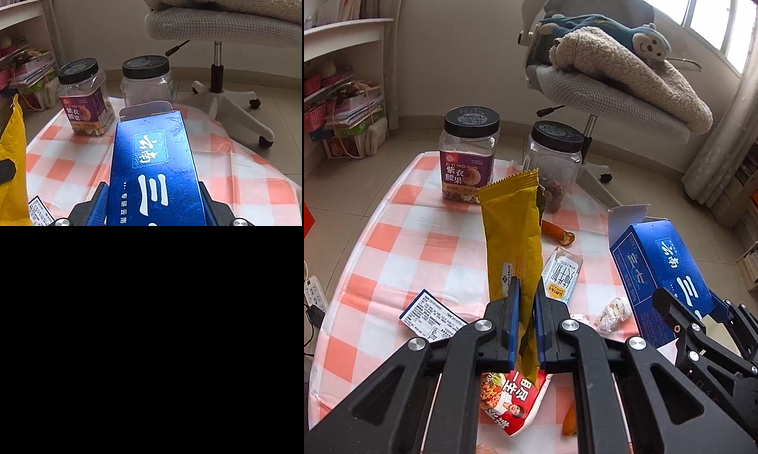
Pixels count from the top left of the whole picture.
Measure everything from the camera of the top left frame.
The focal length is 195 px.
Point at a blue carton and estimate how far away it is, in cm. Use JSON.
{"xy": [153, 178], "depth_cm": 11.5}
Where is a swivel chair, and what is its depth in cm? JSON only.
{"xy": [219, 24], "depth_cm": 35.7}
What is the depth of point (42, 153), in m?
0.431
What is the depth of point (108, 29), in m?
1.108
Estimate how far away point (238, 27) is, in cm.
35.4
